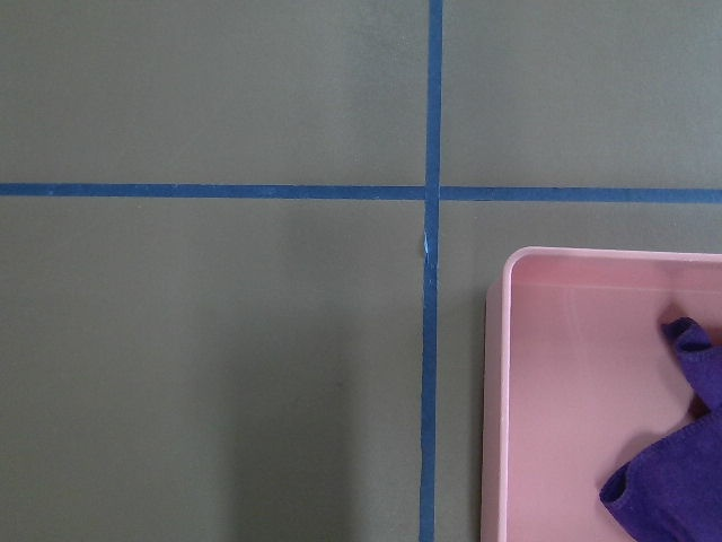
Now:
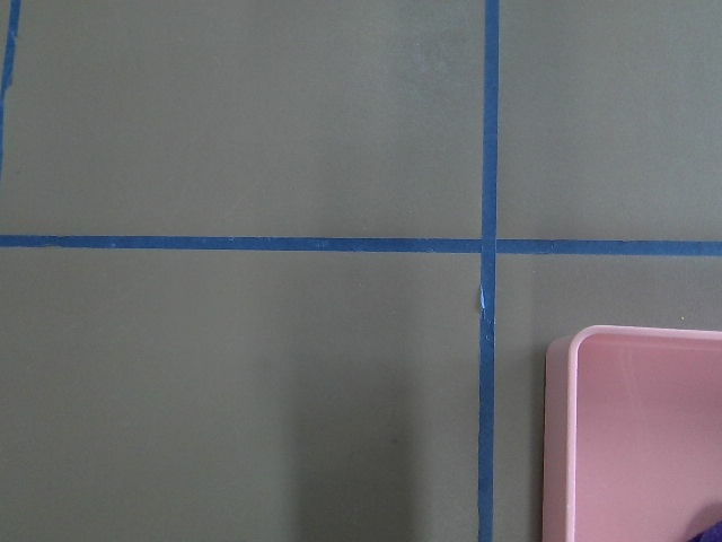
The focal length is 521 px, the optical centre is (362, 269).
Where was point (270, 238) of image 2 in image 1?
[215, 186]
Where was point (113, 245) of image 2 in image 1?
[50, 193]
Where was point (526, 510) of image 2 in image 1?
[467, 448]
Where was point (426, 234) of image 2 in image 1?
[372, 181]
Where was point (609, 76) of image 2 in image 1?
[546, 32]
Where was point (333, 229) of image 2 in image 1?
[279, 177]
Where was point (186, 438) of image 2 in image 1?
[127, 388]
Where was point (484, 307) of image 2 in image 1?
[428, 252]
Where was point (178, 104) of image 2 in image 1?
[121, 50]
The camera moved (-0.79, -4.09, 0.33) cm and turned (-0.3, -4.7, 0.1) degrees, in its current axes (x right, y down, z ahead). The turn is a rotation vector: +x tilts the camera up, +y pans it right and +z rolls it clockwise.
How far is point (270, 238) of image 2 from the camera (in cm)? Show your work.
In image 1: (215, 186)
Lens distortion: small
With the camera's turn undone = (215, 186) rotated by (0.3, 4.7, -0.1) degrees = (260, 185)
Parallax in y = 185 − 238 = -53 px
Pixels from centre = 185 − 269 = -84 px
Depth = (focal length × move down − pixels from centre × move ahead) ÷ parallax = (521 × (-4.09) − (-84) × 0.33) ÷ (-53) = (-2130.89 − (-27.72)) ÷ (-53) = -2103.17 ÷ (-53) = 39.7 cm
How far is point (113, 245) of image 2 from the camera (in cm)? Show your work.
In image 1: (50, 193)
Lens distortion: small
With the camera's turn undone = (50, 193) rotated by (0.3, 4.7, -0.1) degrees = (105, 194)
Parallax in y = 194 − 245 = -51 px
Pixels from centre = 194 − 269 = -75 px
Depth = (focal length × move down − pixels from centre × move ahead) ÷ parallax = (521 × (-4.09) − (-75) × 0.33) ÷ (-51) = (-2130.89 − (-24.75)) ÷ (-51) = -2106.14 ÷ (-51) = 41.3 cm
